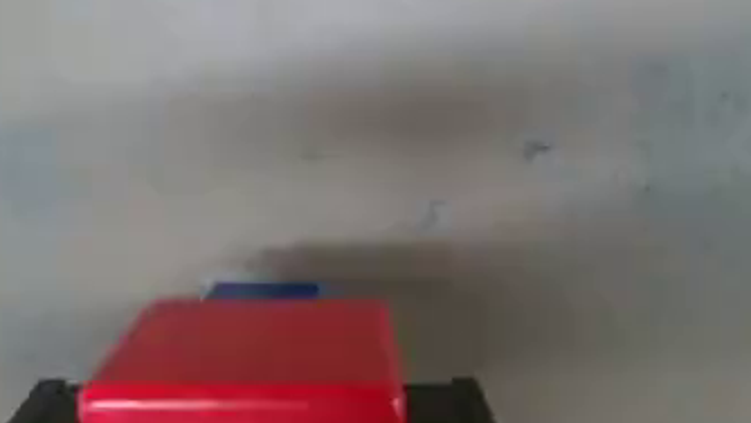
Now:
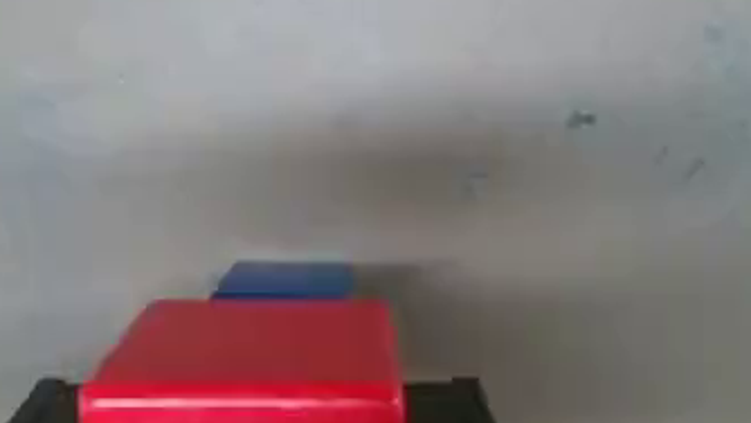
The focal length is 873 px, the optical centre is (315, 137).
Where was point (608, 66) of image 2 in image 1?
[561, 99]
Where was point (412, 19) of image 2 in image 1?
[375, 55]
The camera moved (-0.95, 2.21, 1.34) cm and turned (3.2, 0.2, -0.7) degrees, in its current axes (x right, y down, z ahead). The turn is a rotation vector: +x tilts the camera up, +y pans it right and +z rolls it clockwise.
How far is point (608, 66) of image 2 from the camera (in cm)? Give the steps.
Match in image 1: (561, 99)
Lens distortion: small
With the camera's turn undone = (561, 99) rotated by (-3.2, -0.2, 0.7) degrees = (558, 151)
Shift in y = 151 - 66 = 85 px
Pixels from centre = 151 - 137 = 14 px
Depth = (focal length * move down - pixels from centre * move ahead) / shift = (873 * 2.21 - 14 * 1.34) / 85 = (1929.33 - 18.76) / 85 = 1910.57 / 85 = 22.5 cm
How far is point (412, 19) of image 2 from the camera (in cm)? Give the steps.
Match in image 1: (375, 55)
Lens distortion: small
With the camera's turn undone = (375, 55) rotated by (-3.2, -0.2, 0.7) degrees = (372, 105)
Shift in y = 105 - 19 = 86 px
Pixels from centre = 105 - 137 = -32 px
Depth = (focal length * move down - pixels from centre * move ahead) / shift = (873 * 2.21 - (-32) * 1.34) / 86 = (1929.33 - (-42.88)) / 86 = 1972.21 / 86 = 22.9 cm
